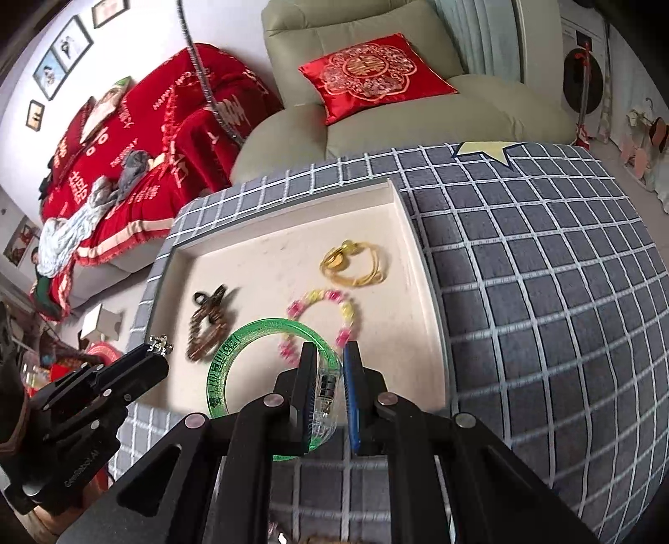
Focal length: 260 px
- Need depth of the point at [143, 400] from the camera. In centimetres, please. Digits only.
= 20.3
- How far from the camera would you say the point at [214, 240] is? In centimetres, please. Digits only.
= 29.8
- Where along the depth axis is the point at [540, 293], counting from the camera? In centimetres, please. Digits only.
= 16.3
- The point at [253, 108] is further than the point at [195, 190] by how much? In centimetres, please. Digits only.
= 20.0
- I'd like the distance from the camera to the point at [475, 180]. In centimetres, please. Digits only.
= 24.4
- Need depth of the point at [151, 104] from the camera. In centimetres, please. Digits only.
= 90.7
